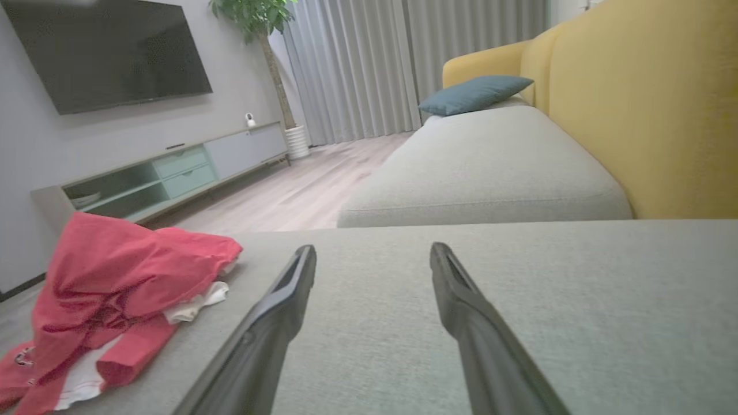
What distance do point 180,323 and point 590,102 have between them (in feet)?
3.144

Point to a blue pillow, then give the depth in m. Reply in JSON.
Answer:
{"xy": [475, 93], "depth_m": 1.469}

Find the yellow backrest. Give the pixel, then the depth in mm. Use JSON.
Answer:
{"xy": [651, 104], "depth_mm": 419}

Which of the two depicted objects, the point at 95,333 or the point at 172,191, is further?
the point at 172,191

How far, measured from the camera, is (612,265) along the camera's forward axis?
236 mm

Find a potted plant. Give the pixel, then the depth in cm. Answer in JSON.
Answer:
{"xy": [271, 57], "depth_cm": 326.2}

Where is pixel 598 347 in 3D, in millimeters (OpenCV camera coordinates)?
(141, 73, 171)

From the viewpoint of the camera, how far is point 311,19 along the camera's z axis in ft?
11.516

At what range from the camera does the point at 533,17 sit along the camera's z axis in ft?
9.120

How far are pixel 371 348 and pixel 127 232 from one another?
286 millimetres

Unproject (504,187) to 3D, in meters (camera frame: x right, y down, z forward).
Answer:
(0.249, -0.079, 0.523)

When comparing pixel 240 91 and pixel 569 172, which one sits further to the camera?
pixel 240 91

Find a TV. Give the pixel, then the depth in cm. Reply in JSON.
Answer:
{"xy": [110, 52], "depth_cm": 188.5}

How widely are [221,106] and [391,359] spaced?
3.314 meters

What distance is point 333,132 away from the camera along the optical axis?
410.8cm

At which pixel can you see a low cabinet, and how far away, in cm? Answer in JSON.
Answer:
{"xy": [173, 173], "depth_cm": 207.1}

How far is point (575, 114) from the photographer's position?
2.695ft

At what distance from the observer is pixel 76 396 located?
227mm

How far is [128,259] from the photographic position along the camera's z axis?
0.276 metres

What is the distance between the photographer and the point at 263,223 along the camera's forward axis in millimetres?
1689

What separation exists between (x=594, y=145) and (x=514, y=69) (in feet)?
6.727

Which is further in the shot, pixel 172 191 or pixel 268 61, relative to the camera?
pixel 268 61
